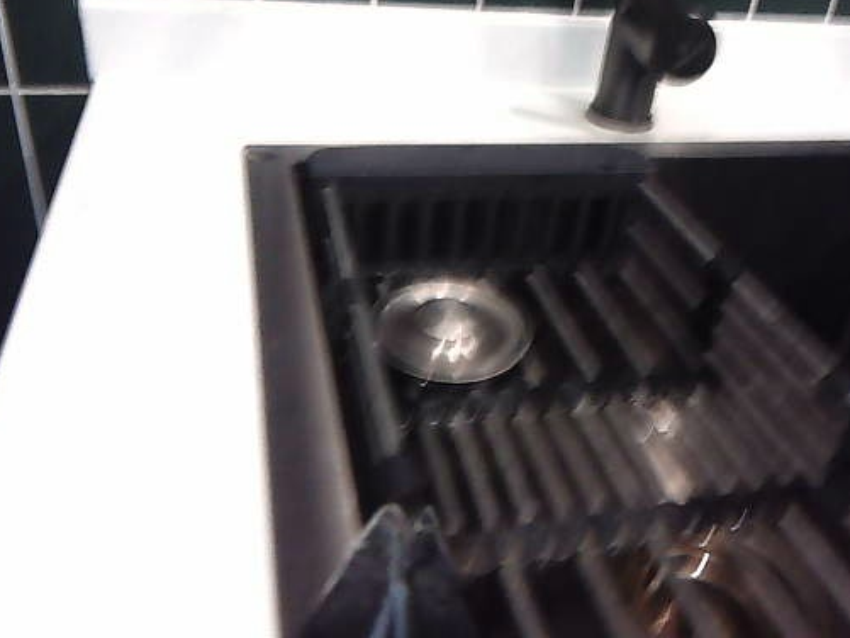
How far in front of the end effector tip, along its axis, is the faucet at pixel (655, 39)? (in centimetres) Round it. 39 centimetres more.
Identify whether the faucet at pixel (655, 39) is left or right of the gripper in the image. The faucet at pixel (655, 39)? right.
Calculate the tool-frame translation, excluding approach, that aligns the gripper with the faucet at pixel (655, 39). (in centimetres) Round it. It's 11 centimetres to the right and 4 centimetres down.
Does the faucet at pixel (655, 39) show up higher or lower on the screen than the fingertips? The faucet at pixel (655, 39) is higher in the photo.
